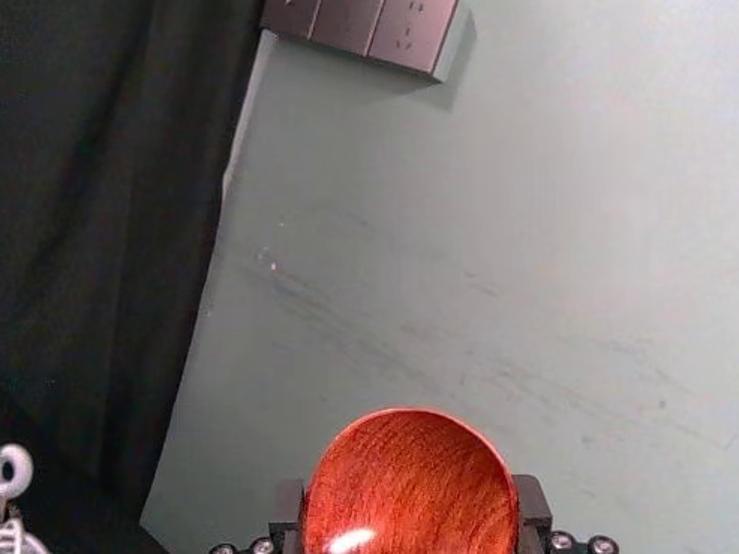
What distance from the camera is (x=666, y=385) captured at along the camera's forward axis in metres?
0.575

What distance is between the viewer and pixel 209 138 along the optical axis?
805 mm

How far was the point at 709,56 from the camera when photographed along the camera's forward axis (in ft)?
1.757

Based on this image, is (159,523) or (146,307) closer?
(146,307)

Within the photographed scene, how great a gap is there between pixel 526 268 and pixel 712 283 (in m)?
0.176

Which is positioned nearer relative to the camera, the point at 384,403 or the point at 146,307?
the point at 384,403

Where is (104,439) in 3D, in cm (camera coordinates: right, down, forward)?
(-41.4, 25.4, 91.1)

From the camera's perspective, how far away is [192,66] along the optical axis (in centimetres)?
76.8

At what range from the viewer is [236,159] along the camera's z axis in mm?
844

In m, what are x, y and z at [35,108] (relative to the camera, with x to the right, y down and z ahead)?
(-0.391, -0.198, 0.685)

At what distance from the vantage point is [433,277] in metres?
0.698

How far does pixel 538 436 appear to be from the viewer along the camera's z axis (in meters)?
0.642

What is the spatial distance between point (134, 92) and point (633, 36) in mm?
582

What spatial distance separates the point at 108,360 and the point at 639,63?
78.7 centimetres

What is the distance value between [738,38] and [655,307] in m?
0.253

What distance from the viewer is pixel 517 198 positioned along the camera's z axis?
2.100 ft

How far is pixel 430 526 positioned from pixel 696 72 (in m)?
0.543

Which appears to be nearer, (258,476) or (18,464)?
(18,464)

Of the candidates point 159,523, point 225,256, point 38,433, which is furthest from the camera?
point 159,523

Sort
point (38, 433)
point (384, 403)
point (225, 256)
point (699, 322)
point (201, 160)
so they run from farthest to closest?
point (225, 256) > point (201, 160) > point (384, 403) > point (38, 433) > point (699, 322)

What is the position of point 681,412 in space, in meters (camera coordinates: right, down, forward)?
(0.302, 0.132, 0.569)

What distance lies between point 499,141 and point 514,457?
0.351 m

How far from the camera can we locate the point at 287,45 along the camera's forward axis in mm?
789
